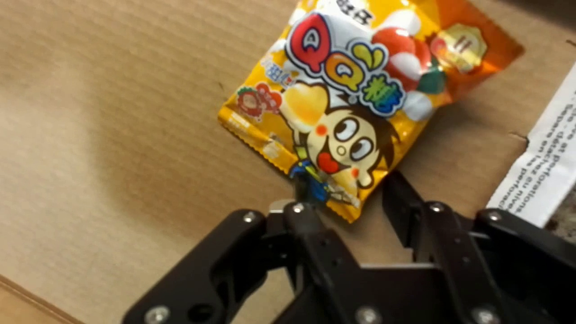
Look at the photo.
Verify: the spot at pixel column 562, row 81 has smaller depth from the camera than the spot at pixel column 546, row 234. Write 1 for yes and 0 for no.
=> 0
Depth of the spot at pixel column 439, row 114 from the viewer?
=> 16.3 cm.
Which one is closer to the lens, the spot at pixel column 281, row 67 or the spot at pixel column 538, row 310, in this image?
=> The spot at pixel column 538, row 310.
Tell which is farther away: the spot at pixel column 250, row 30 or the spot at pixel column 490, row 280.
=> The spot at pixel column 250, row 30.
